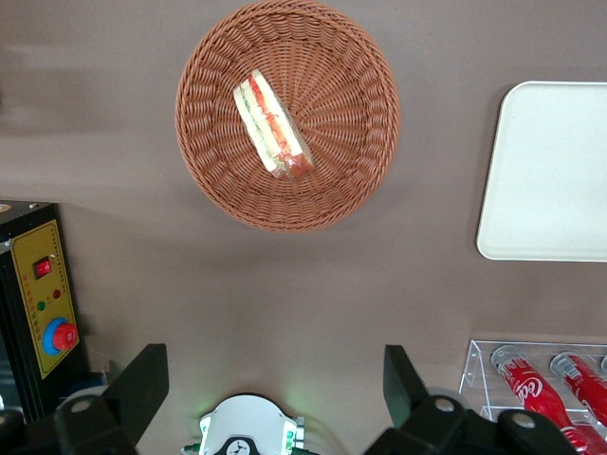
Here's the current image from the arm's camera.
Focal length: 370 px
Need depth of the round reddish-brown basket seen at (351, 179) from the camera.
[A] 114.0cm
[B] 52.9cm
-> [B]
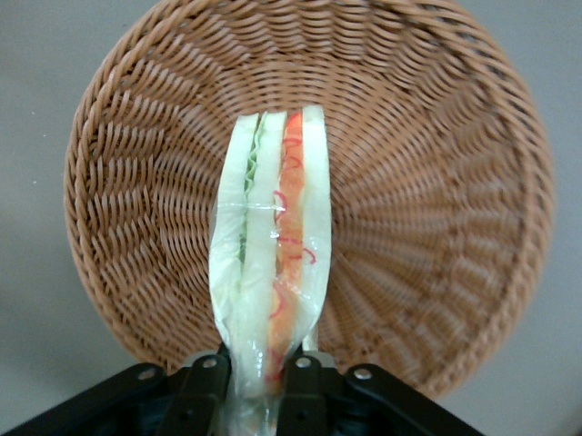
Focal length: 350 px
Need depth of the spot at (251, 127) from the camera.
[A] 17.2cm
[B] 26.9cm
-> [A]
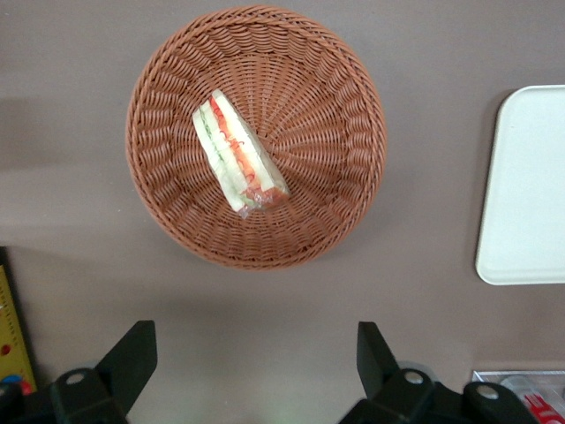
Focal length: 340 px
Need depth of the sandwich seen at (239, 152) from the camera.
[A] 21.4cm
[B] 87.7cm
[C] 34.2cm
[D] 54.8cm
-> [C]
